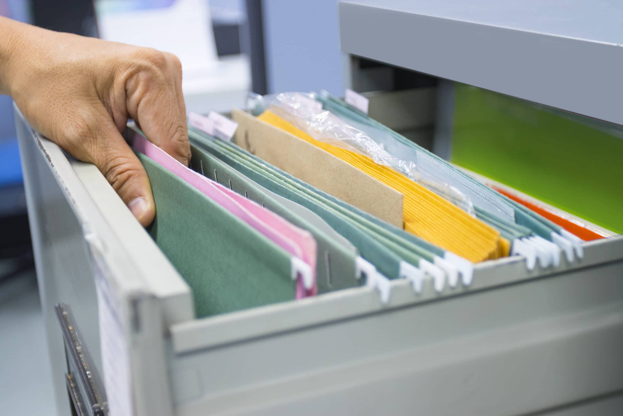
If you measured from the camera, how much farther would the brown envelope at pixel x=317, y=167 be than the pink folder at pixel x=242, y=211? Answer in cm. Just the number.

19.7

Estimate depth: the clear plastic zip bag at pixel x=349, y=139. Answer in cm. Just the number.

103.8

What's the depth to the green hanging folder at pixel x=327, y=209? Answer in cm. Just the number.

83.2

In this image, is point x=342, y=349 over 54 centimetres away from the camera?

Yes.

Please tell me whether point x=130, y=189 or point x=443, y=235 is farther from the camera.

point x=130, y=189

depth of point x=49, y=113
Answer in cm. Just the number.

99.7

